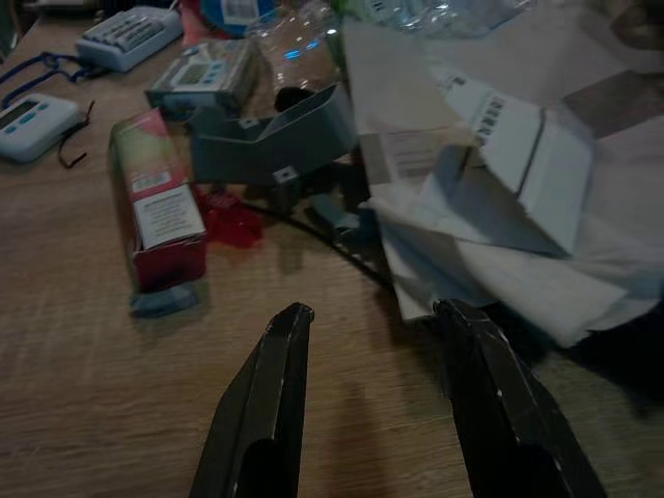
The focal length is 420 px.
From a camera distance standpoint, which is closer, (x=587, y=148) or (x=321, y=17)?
(x=587, y=148)

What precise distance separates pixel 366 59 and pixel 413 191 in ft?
0.346

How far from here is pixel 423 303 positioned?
0.157 m

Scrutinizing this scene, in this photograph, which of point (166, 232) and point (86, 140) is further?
point (86, 140)

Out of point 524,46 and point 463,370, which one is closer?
point 463,370

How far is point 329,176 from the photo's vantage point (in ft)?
0.815

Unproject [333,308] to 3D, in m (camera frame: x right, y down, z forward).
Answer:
(-0.001, 0.027, 0.195)

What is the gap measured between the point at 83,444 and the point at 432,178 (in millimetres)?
179

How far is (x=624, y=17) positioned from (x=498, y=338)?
0.856ft

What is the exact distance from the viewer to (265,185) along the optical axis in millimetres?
230

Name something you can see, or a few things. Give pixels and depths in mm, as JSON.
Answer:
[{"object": "red carton", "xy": [157, 202], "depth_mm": 210}, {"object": "grey plastic bracket", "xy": [275, 136], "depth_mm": 215}]

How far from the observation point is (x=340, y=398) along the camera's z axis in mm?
168

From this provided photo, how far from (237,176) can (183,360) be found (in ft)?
0.330

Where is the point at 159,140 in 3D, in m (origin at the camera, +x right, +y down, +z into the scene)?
(-0.104, -0.063, 0.249)

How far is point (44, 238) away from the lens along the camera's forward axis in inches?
9.60

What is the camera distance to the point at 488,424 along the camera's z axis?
77 millimetres

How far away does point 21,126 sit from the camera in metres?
0.298

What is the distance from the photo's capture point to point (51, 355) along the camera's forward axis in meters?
0.193
